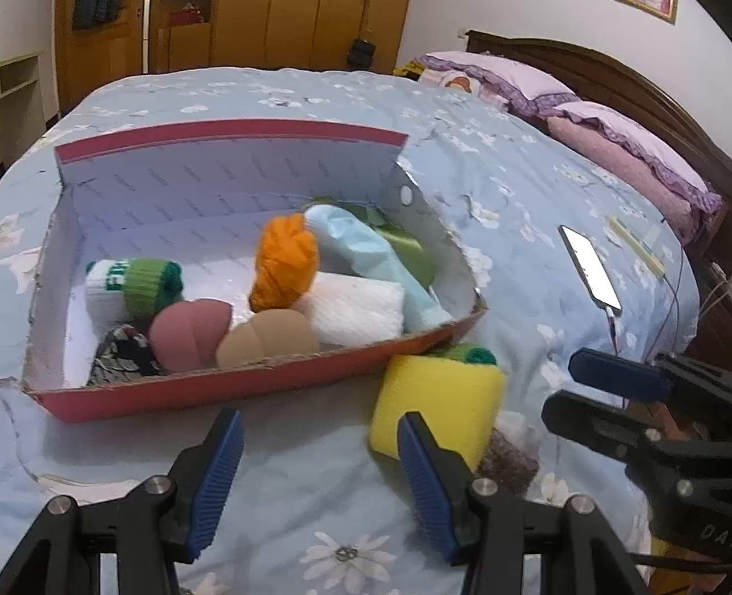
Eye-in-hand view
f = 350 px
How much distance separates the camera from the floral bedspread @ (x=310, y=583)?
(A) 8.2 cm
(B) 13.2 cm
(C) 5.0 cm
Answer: B
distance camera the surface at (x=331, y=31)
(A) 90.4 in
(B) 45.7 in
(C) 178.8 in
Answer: A
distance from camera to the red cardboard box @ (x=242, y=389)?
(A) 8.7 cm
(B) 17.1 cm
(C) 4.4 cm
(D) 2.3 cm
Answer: B
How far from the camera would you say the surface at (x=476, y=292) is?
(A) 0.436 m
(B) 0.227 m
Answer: B
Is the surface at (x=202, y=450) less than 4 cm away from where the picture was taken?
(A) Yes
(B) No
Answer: B
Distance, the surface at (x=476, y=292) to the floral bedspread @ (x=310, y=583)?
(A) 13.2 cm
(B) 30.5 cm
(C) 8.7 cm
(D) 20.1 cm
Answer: D
